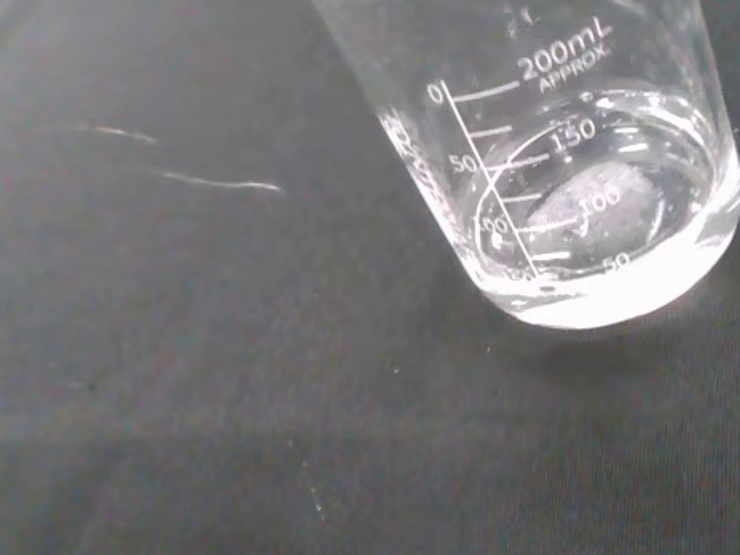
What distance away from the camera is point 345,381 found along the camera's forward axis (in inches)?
9.38

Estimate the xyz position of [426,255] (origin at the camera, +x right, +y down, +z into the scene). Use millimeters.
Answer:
(15, -6, 255)

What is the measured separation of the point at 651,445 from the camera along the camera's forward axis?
192 millimetres

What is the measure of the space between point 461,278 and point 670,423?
68 mm

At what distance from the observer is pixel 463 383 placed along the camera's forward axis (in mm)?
222

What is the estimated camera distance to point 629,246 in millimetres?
203

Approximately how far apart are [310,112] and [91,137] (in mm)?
107

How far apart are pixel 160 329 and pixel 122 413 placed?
0.029 m

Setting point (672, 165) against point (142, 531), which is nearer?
point (672, 165)

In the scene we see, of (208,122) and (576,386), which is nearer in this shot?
(576,386)

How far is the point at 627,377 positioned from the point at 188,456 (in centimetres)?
11.0

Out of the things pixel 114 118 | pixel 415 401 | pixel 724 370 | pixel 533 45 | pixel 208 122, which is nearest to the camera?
pixel 533 45

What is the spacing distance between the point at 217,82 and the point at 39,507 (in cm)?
17.6

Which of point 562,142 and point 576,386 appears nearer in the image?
point 562,142

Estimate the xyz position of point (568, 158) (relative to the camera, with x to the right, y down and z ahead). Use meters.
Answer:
(0.038, -0.023, 0.187)

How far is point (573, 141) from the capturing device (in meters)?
0.184

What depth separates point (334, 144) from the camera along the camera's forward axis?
0.307m

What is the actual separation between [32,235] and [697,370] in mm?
246

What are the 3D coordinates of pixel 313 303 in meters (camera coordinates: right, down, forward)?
(-0.015, 0.007, 0.262)

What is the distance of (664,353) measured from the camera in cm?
20.4

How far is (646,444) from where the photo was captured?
7.58 inches

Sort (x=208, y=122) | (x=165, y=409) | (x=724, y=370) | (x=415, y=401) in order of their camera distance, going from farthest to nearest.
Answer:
(x=208, y=122) → (x=165, y=409) → (x=415, y=401) → (x=724, y=370)

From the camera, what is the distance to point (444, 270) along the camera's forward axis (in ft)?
0.815
